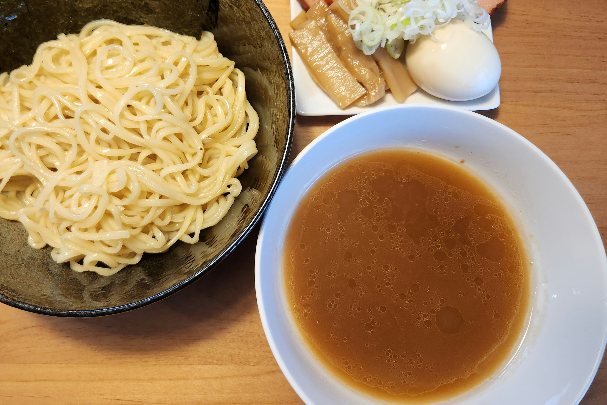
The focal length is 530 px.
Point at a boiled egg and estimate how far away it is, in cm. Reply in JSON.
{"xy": [454, 62], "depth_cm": 30.2}
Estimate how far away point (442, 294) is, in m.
0.282
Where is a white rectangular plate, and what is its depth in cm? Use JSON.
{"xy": [329, 107], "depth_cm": 32.0}
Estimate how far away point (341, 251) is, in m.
0.287
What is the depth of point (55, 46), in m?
0.299
